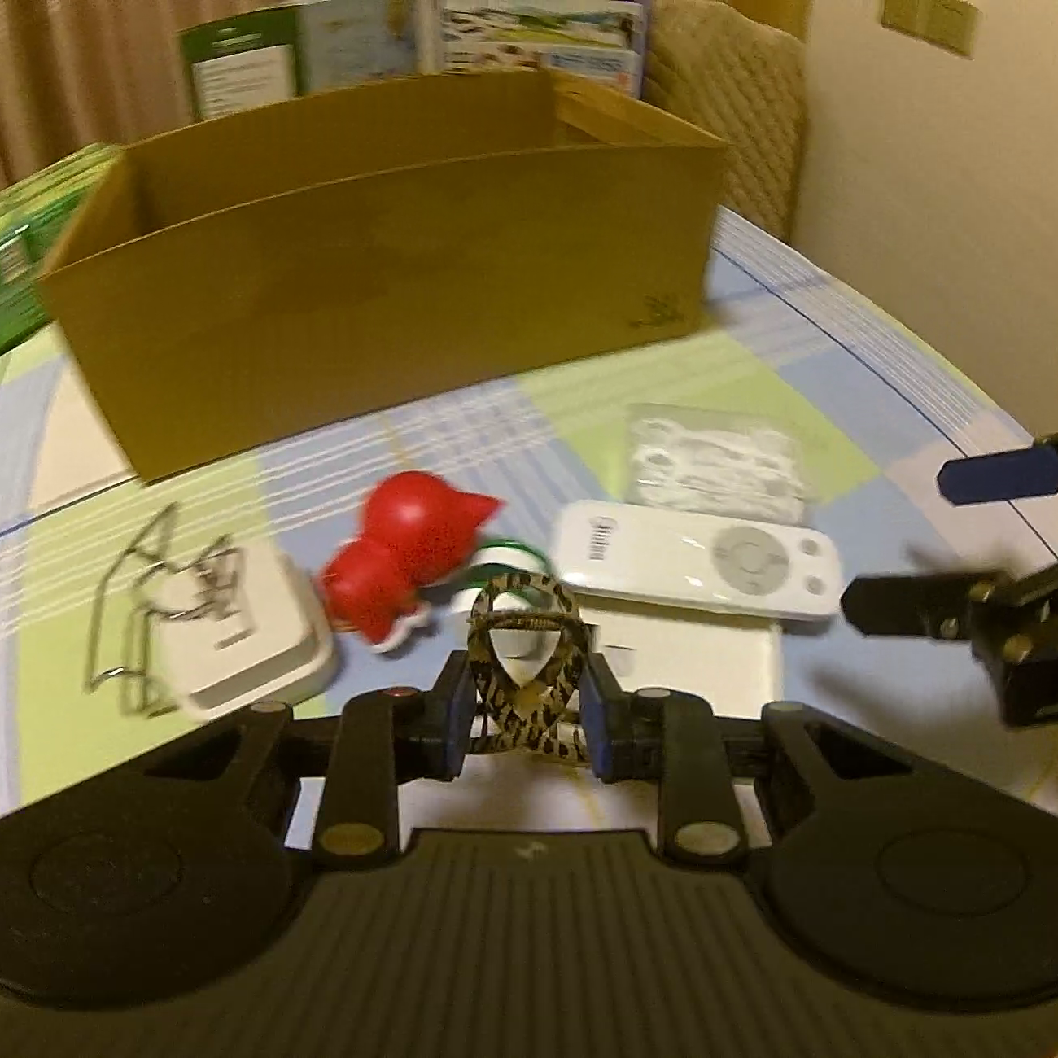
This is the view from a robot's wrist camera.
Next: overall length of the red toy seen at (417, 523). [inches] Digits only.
2.5

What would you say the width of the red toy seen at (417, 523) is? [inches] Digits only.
1.4

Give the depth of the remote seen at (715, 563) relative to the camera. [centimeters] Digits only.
22.1

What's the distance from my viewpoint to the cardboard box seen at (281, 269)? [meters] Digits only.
0.222

